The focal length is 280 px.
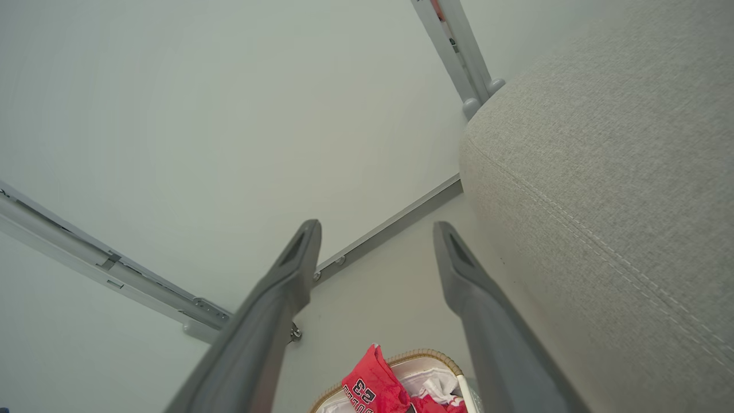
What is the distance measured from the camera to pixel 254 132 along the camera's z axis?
653 mm

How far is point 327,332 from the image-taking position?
0.821 metres

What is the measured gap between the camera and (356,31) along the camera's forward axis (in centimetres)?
56.4

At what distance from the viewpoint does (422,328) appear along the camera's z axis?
642mm

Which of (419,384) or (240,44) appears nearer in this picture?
(419,384)

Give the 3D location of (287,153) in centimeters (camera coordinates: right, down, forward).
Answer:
(-20.1, -18.3, 69.0)

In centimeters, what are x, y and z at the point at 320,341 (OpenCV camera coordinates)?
(-14.1, 33.6, 81.7)

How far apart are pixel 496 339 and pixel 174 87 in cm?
74.8

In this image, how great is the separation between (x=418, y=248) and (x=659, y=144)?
0.636 meters

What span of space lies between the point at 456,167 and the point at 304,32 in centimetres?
48.2

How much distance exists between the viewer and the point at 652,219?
7.00 inches

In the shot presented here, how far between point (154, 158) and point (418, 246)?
0.714 m

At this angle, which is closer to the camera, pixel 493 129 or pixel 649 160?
pixel 649 160

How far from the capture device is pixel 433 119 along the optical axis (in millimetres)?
684

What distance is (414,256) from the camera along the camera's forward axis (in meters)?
0.801

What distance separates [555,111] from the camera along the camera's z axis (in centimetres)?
28.3

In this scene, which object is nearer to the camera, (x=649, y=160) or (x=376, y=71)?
(x=649, y=160)

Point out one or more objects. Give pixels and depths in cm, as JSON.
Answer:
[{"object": "basket", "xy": [430, 358], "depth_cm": 43.5}, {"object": "seat", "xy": [601, 172], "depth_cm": 21.8}, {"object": "clothing", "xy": [373, 385], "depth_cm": 45.1}]
